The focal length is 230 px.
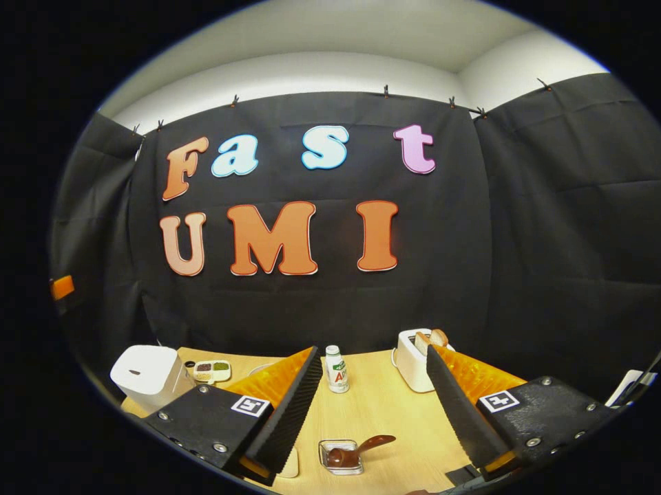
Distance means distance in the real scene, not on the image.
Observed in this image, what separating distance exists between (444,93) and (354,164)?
38.17 inches

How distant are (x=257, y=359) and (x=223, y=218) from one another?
0.68 metres

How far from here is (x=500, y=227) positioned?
81.2 centimetres

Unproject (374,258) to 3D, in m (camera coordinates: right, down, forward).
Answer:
(0.175, 0.051, 0.865)

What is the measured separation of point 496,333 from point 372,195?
928 millimetres

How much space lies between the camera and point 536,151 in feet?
1.80

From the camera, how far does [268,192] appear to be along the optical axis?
86.6cm

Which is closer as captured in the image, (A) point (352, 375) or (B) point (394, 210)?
(A) point (352, 375)

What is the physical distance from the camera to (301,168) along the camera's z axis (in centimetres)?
86.0

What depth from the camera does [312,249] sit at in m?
0.86

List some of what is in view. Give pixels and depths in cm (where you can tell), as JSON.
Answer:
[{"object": "small bottle", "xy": [337, 369], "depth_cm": 52.8}, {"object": "small clear holder", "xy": [339, 458]}, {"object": "small compartment dish", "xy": [211, 371], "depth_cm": 63.6}, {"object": "rice cooker", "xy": [147, 374]}, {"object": "white toaster", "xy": [414, 361], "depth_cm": 48.5}, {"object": "table", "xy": [374, 413], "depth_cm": 41.7}]

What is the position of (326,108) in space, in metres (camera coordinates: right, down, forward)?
(-0.054, -0.757, 0.871)

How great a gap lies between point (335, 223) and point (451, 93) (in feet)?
4.24

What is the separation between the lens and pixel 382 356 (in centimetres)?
72.4

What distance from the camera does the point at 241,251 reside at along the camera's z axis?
0.85 meters

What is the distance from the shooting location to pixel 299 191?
33.84 inches

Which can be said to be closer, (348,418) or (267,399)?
(267,399)

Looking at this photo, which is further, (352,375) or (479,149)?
(479,149)
